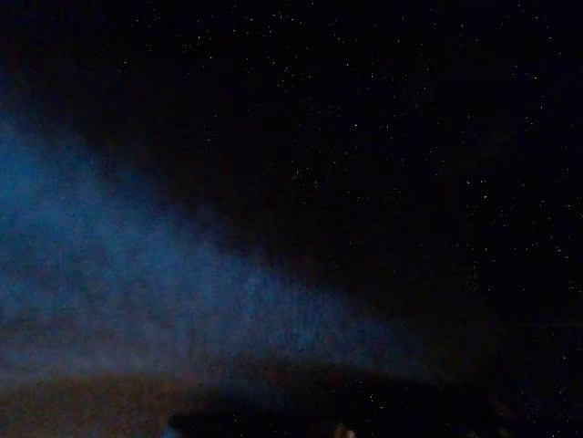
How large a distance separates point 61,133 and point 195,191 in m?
0.028

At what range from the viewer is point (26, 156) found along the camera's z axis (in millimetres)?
69

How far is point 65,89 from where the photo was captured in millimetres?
63

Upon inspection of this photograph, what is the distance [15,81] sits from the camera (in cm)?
6.7

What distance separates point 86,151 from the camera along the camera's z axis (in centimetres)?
6.6

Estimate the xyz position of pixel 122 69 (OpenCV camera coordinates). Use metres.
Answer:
(-0.027, -0.023, 0.058)

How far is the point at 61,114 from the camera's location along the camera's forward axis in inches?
2.42

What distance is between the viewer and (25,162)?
6.9 cm

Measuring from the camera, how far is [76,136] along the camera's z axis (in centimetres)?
6.5

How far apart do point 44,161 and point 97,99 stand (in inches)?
0.60

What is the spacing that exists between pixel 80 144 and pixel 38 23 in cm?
2.1

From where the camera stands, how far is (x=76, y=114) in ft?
0.204

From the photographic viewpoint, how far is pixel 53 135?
0.215 feet

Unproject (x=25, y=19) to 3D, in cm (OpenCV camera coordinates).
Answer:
(-3.9, -2.9, 5.4)

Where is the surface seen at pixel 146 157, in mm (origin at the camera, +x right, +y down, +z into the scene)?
(-28, -11, 71)
